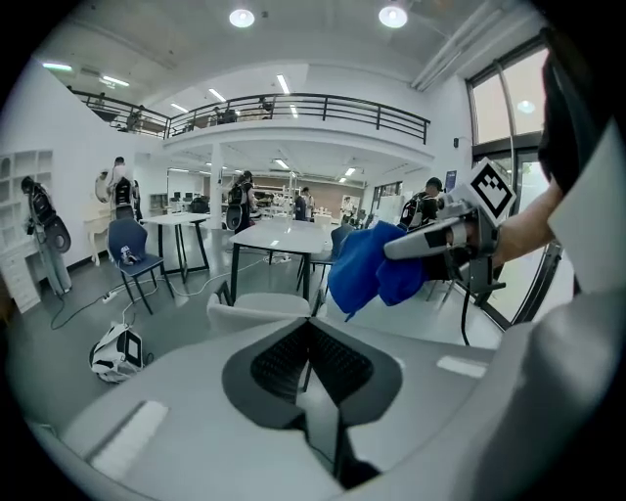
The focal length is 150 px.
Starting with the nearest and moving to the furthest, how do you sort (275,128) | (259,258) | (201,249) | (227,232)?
1. (201,249)
2. (259,258)
3. (275,128)
4. (227,232)

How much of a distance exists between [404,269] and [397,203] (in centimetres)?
423.2

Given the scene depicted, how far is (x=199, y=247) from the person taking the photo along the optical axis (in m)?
2.420

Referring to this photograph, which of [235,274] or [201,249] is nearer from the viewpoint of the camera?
[235,274]

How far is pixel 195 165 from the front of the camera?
3780 mm

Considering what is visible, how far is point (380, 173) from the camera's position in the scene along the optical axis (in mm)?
4389

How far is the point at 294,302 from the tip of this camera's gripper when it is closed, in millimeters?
790

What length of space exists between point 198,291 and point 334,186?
4.912 metres

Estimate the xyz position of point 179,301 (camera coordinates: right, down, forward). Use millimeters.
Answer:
(-1289, 515, 1132)

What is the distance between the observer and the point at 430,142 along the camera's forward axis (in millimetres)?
2401

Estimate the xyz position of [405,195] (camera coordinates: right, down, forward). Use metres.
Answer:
(2.471, -1.421, 3.311)

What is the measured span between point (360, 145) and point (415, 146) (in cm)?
129.9

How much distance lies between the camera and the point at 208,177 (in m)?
4.257

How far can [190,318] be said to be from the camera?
39.43 inches

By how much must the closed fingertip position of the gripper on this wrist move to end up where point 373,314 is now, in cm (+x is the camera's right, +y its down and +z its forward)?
(66.4, 63.7, 132.0)

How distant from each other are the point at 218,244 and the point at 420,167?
5024mm

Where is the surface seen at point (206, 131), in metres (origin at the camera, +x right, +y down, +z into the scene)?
(-2.568, -2.955, 2.630)

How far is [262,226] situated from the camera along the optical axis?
138.3cm

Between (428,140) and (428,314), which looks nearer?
(428,314)

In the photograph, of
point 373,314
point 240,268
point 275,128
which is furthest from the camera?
point 275,128

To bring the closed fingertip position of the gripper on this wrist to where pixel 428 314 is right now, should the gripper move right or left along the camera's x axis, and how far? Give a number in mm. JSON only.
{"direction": "right", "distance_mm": 1472}

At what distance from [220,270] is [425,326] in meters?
2.615

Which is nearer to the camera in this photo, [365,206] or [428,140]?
[428,140]

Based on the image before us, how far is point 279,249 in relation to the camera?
2.840 feet

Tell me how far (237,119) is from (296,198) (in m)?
2.664

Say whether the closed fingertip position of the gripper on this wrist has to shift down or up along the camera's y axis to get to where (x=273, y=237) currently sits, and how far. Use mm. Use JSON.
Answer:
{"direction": "up", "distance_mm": 148}

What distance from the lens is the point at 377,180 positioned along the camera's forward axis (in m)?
4.662
